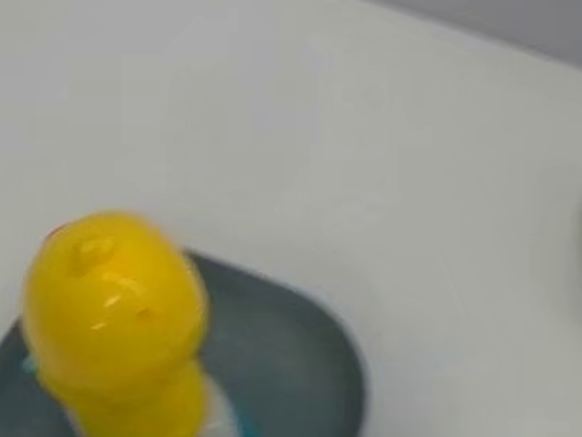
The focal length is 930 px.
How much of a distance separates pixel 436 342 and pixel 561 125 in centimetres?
13.8

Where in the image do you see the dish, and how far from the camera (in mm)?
[302,367], 364 mm

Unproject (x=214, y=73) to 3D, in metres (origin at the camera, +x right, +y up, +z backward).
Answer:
(-0.040, 0.075, -0.467)

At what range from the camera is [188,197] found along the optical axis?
419 millimetres

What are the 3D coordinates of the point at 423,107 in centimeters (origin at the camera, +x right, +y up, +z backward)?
(6.5, 5.5, -45.5)

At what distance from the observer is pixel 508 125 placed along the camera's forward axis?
45.0 cm

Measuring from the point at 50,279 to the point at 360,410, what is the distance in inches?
5.38

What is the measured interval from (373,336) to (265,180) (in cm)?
9.1

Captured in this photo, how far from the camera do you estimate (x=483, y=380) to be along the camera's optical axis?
14.58 inches

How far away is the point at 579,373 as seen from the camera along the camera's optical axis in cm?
37.4

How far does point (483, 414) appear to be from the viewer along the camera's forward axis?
36.2 cm

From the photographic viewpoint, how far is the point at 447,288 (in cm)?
39.5

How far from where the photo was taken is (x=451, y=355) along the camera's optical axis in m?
0.377

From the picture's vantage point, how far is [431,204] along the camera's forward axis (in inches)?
16.55

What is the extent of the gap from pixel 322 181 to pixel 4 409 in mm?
169
